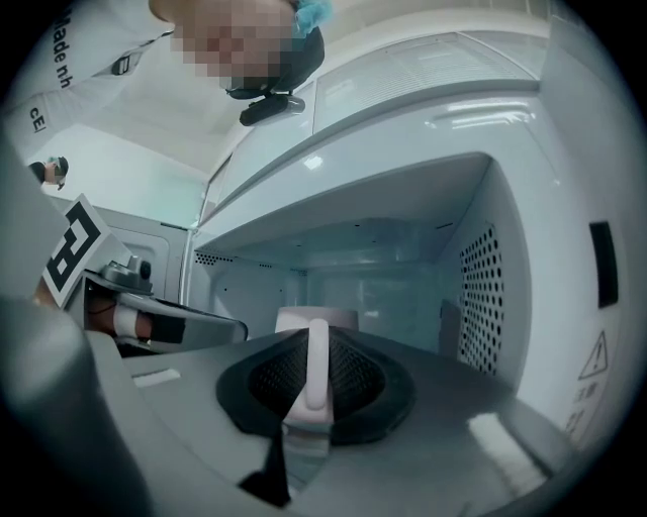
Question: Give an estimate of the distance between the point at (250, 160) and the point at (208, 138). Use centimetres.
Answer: 237.8 cm

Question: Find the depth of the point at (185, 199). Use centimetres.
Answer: 183.9 cm

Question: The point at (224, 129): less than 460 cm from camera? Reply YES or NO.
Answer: YES

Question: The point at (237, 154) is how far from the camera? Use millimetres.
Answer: 1383 mm

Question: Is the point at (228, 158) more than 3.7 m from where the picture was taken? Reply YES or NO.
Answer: NO

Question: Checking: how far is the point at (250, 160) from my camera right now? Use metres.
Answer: 1.073 m

